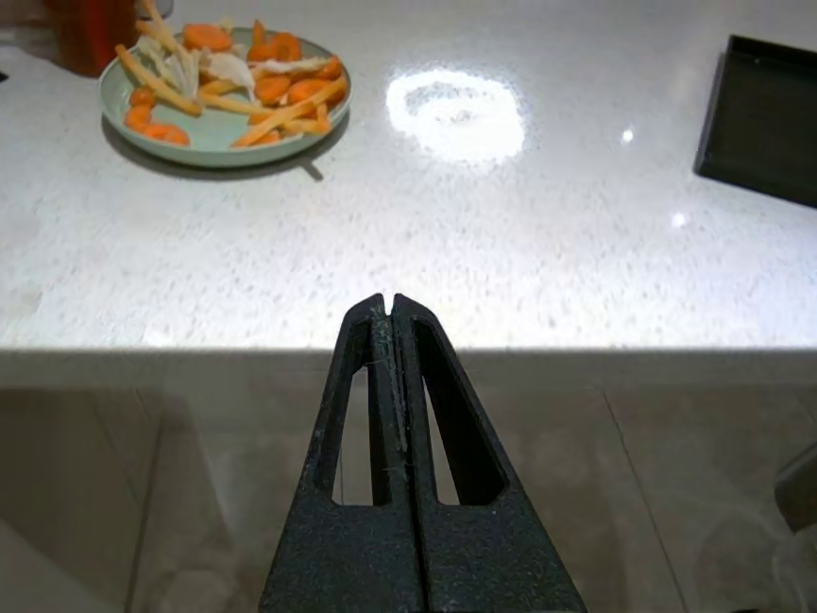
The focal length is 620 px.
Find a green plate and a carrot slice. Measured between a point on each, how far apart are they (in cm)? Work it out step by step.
Green plate: at (219, 126), depth ≈ 47.1 cm
Carrot slice: at (203, 34), depth ≈ 49.9 cm
Gap across the image ≈ 8.8 cm
Depth gap = 49.9 - 47.1 = 2.8 cm
Distance = sqrt(gap across the image^2 + depth gap^2) = sqrt(8.8^2 + 2.8^2) = 9.2 cm
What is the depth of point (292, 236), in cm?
40.4
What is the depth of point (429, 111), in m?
0.514
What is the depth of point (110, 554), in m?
0.899
